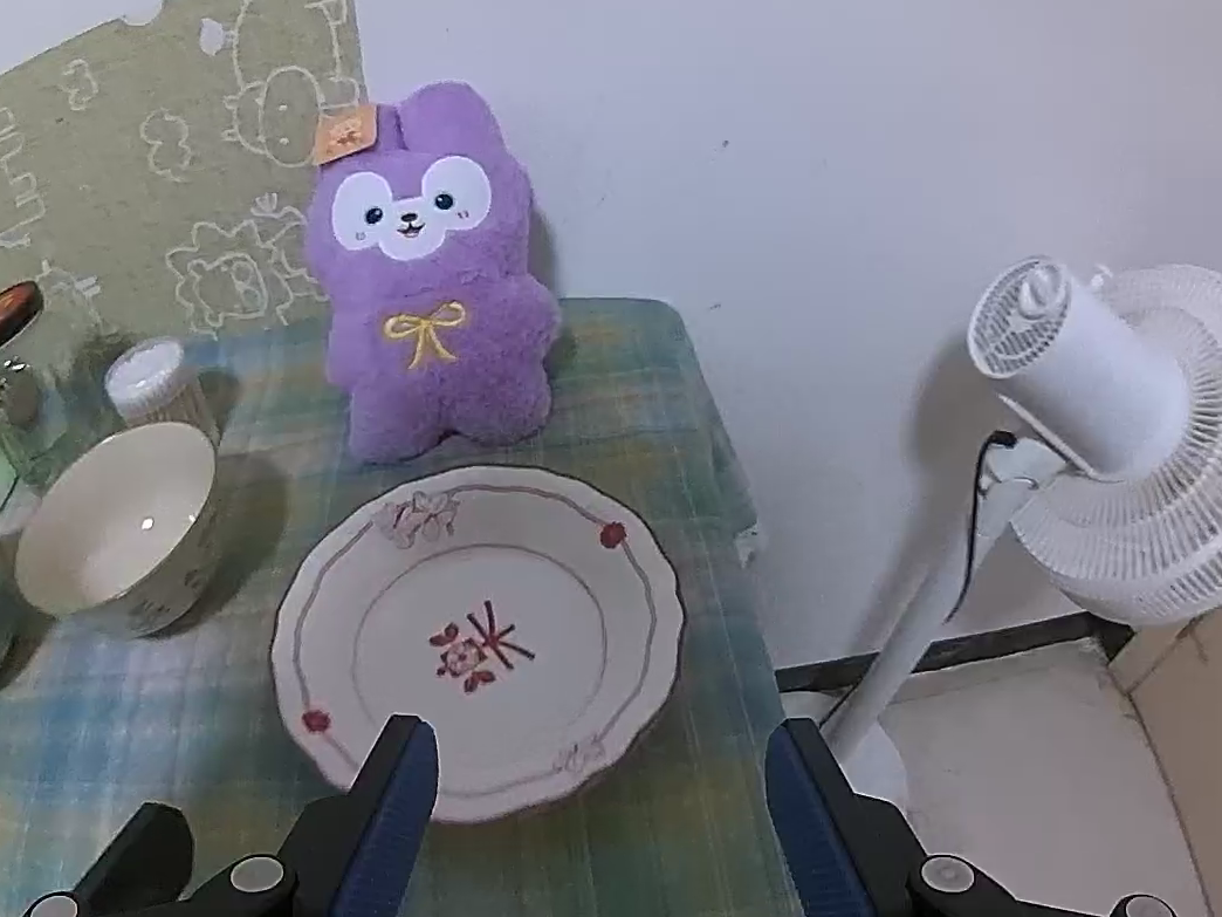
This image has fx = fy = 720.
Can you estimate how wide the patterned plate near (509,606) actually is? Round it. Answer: 18 cm
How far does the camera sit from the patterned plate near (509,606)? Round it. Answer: 34 cm
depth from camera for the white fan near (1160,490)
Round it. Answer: 39 cm
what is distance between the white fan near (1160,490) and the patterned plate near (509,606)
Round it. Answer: 44 cm
